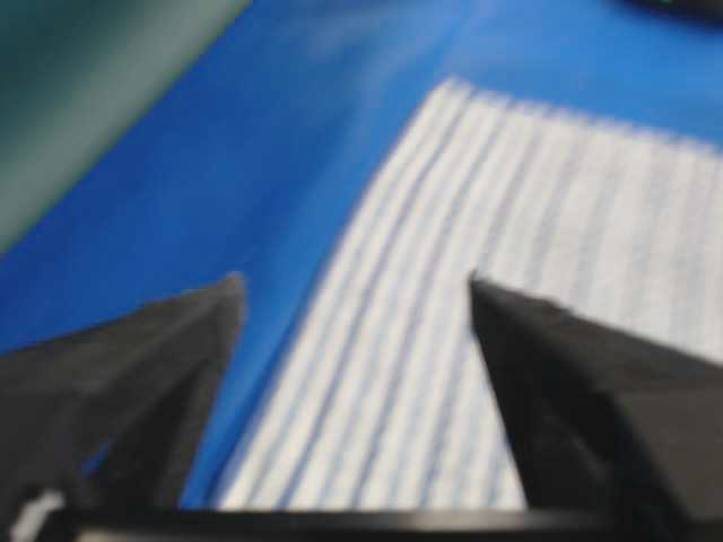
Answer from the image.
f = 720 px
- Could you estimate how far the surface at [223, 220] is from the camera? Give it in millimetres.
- 433 millimetres
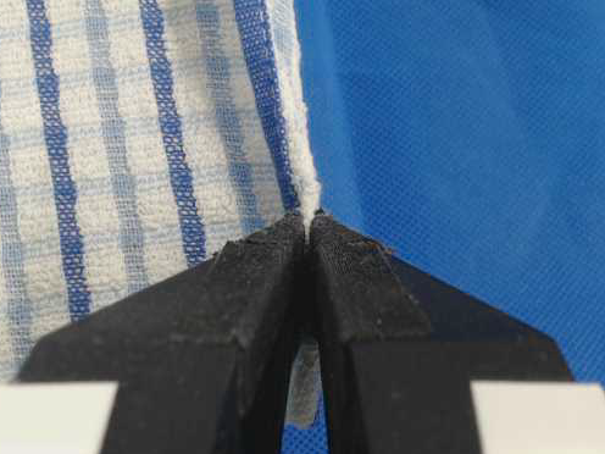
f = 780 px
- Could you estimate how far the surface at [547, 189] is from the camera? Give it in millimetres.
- 186 millimetres
